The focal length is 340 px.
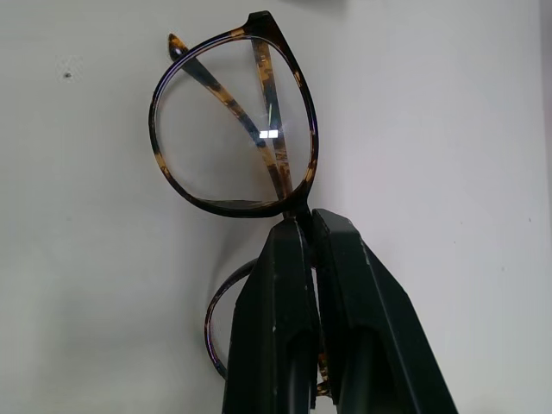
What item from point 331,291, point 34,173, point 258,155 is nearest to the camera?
point 331,291

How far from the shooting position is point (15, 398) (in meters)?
0.085

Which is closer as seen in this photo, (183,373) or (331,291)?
(331,291)

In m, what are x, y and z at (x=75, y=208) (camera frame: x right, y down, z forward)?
(-0.053, 0.000, 0.092)

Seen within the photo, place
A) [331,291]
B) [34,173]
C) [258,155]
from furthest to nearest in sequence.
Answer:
[258,155]
[34,173]
[331,291]

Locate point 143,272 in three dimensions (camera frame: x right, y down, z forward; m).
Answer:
(-0.038, 0.019, 0.100)

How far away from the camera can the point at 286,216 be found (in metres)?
0.104

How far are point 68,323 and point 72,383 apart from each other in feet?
0.051

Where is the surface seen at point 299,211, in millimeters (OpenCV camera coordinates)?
(8, 2, 102)

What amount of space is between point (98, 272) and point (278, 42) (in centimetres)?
8.8

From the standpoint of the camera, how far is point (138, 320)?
9.8 centimetres

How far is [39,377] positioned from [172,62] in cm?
9.5

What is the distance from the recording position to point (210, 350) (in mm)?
109

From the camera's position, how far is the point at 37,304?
8.8 centimetres

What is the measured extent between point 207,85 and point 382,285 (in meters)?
0.081

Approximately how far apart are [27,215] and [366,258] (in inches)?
3.33

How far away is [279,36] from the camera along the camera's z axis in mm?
109

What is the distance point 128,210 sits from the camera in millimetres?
99

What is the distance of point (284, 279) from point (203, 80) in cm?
7.4

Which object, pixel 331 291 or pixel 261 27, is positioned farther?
pixel 261 27

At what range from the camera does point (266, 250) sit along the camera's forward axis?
76mm

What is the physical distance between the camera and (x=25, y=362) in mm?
86
